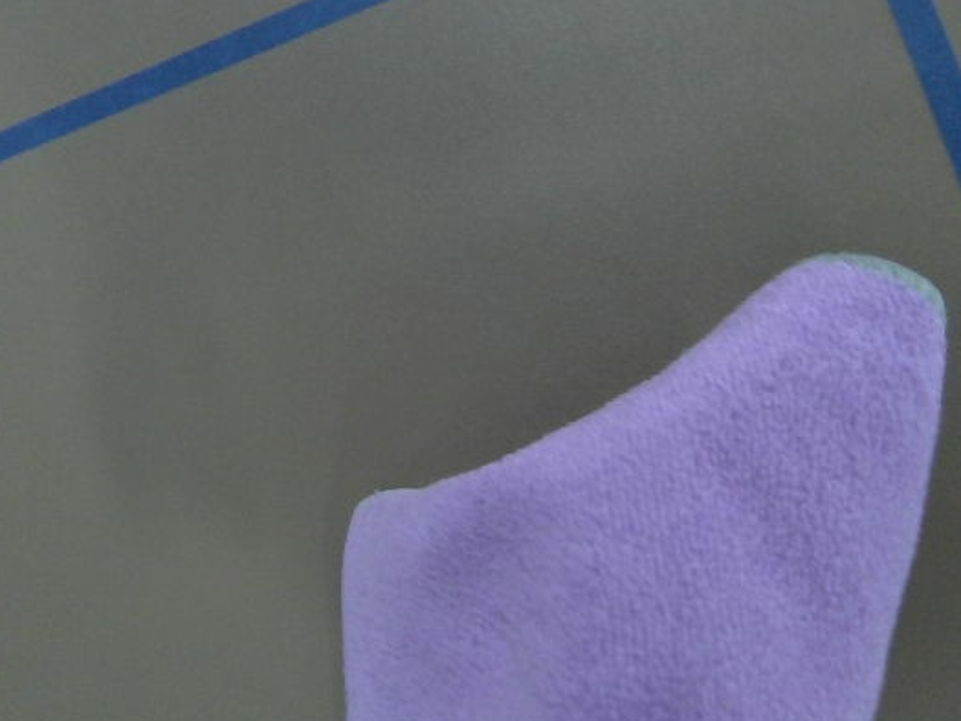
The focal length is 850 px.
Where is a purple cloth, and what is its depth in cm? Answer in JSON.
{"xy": [668, 580], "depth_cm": 15.7}
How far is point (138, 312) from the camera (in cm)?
26.6
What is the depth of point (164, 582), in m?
0.26
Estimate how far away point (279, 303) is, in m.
0.26
